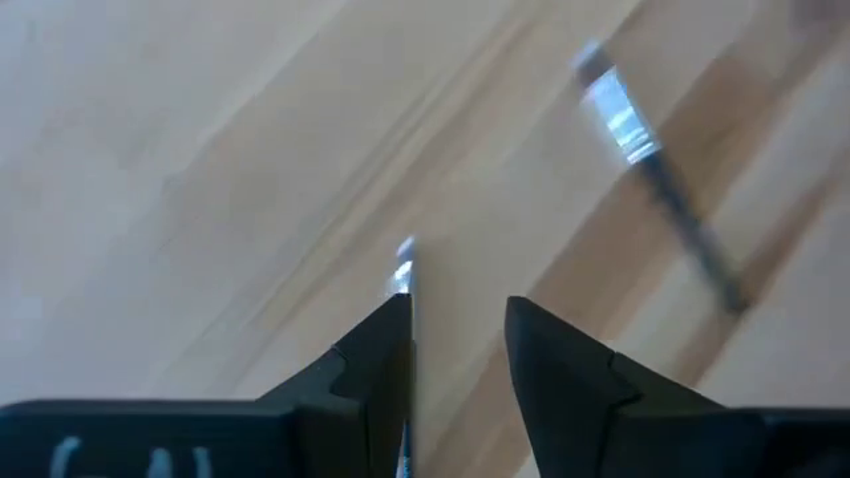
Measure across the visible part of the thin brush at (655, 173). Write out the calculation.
Actual size ≈ 13.7 cm
Edge pixels: (583, 52), (738, 313)
Apparent size = √((738 - 583)² + (313 - 52)²) = 304 px
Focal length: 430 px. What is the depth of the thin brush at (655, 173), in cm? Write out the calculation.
Distance = focal length × actual size / apparent size = 430 × 13.7 / 304 = 19.4 cm
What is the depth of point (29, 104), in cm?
15.6
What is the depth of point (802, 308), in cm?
19.9
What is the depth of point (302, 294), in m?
0.167
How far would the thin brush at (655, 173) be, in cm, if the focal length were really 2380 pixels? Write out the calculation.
Distance = focal length × actual size / apparent size = 2380 × 13.7 / 304 = 107.3 cm
